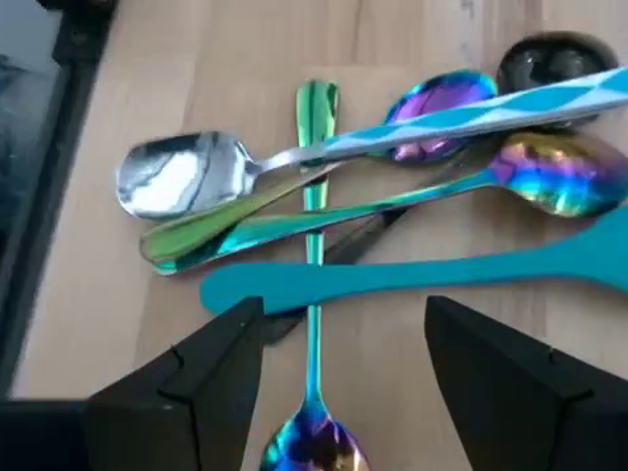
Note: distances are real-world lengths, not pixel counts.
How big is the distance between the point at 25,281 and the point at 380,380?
0.144 m

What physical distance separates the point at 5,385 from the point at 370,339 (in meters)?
0.138

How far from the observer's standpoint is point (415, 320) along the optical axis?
5.85 inches

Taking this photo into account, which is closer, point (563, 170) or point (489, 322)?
point (489, 322)

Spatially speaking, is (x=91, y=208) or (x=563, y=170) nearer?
(x=563, y=170)

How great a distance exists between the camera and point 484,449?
7.9 cm

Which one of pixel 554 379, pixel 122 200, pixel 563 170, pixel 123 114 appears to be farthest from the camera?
pixel 123 114

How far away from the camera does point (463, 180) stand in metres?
0.150

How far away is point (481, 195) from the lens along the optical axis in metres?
0.157

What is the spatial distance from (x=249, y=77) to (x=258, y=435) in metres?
0.138

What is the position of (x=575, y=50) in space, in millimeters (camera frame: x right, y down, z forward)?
(92, -65, 151)

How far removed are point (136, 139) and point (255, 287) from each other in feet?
0.274

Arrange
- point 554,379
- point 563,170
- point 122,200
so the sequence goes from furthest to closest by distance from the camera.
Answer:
point 122,200
point 563,170
point 554,379

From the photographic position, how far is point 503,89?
157 millimetres

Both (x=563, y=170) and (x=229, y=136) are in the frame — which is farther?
(x=229, y=136)

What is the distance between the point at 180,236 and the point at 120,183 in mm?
32

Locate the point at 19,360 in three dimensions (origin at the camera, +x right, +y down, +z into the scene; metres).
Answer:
(-0.114, 0.048, 0.160)

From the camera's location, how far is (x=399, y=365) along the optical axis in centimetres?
14.6

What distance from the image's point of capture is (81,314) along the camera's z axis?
6.35 inches

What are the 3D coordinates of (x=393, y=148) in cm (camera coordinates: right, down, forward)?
(2.8, -3.1, 15.3)

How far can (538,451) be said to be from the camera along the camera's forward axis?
6.4 centimetres

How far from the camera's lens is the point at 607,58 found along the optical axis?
0.149m
